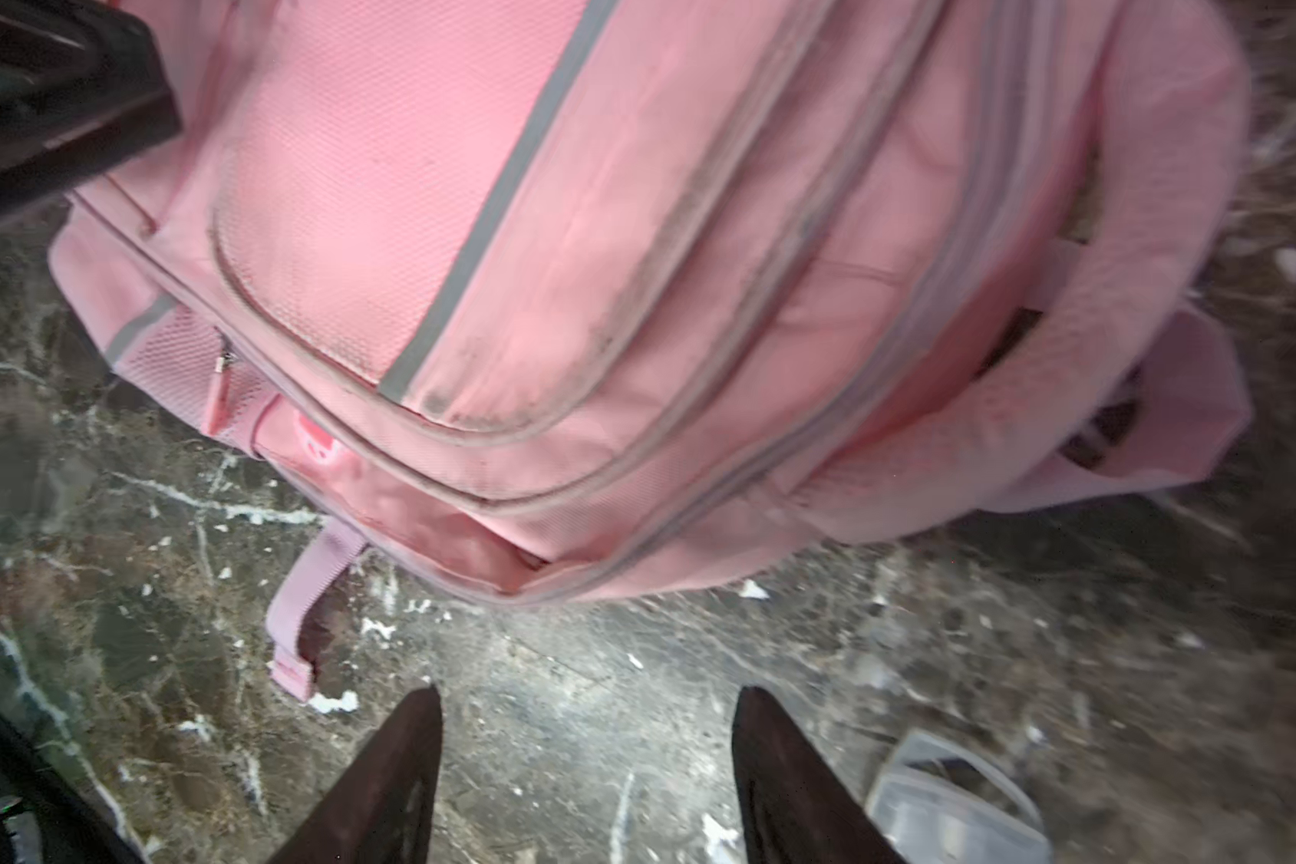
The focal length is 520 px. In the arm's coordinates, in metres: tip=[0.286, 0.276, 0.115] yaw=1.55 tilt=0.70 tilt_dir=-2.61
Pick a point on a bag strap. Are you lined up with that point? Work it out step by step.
Bag strap: pixel (1173, 75)
Where the gripper would land if lowered vertically: (690, 600)
Offset right in the image ≈ 0.112 m
Offset up in the image ≈ 0.116 m
Image right, in the arm's axes = (cos(yaw), sin(yaw)) = (cos(1.55), sin(1.55)) = (0.021, 1.000)
Image up, in the arm's axes = (-sin(yaw), cos(yaw)) = (-1.000, 0.021)
Move = offset right × image right + offset up × image up = 0.112 × (0.021, 1.000) + 0.116 × (-1.000, 0.021) = (-0.114, 0.114) m
Goal = tip + move = (0.286, 0.276) + (-0.114, 0.114) = (0.172, 0.390) m
Length of the move = √((-0.114)² + 0.114²) = 0.161 m
Lined up (within 0.02 m)? 0.161 ≥ 0.02, so no
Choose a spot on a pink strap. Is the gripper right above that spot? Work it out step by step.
Pink strap: pixel (329, 555)
Where the gripper would land if lowered vertically: (690, 600)
Offset right in the image ≈ -0.165 m
Offset up in the image ≈ 0.009 m
Image right, in the arm's axes = (cos(yaw), sin(yaw)) = (cos(1.55), sin(1.55)) = (0.021, 1.000)
Image up, in the arm's axes = (-sin(yaw), cos(yaw)) = (-1.000, 0.021)
Move = offset right × image right + offset up × image up = -0.165 × (0.021, 1.000) + 0.009 × (-1.000, 0.021) = (-0.012, -0.165) m
Goal = tip + move = (0.286, 0.276) + (-0.012, -0.165) = (0.274, 0.111) m
Length of the move = √((-0.012)² + (-0.165)²) = 0.165 m
Lined up (within 0.02 m)? 0.165 ≥ 0.02, so no
